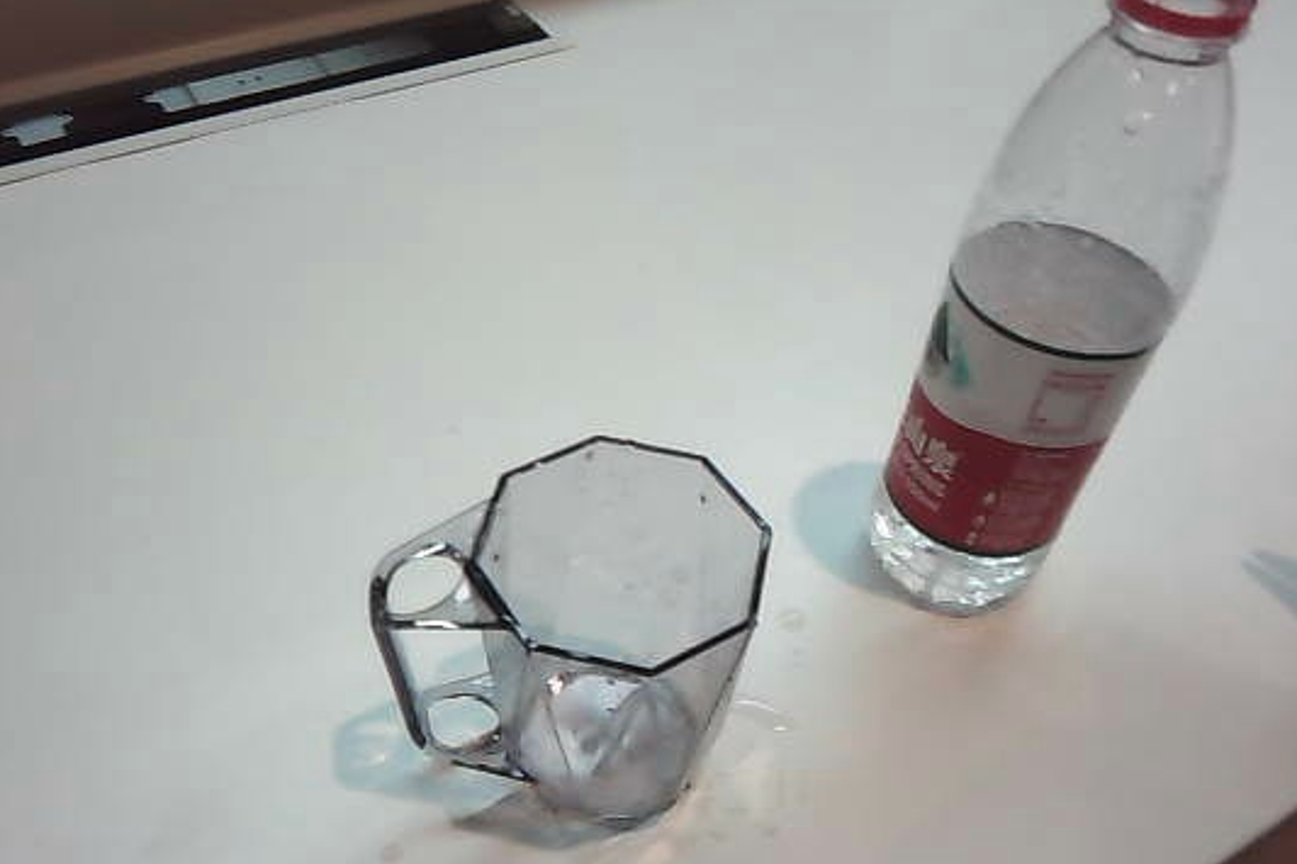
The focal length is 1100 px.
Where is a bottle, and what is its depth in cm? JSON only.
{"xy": [1096, 210], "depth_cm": 29.4}
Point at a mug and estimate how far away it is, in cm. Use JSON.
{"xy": [604, 582], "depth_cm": 35.3}
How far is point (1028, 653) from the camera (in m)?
0.404
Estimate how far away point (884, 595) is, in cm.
41.9
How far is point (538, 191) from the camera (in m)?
0.581
